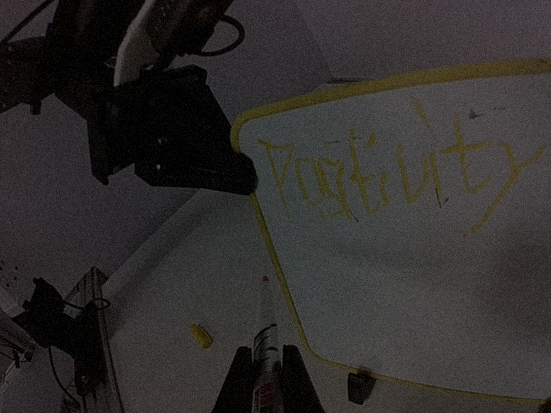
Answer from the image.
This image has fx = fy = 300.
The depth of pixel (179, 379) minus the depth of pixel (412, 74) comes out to 209 millimeters.
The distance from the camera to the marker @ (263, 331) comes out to 107 millimeters.
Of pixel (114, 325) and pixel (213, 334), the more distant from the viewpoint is pixel (114, 325).
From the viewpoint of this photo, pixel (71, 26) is 170 millimeters away.
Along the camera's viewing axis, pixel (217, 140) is 172 millimeters out.
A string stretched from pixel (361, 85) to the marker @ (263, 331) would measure 109 millimeters.
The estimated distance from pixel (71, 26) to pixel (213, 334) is 356 millimeters.
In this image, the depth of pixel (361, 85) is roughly 116 millimeters.
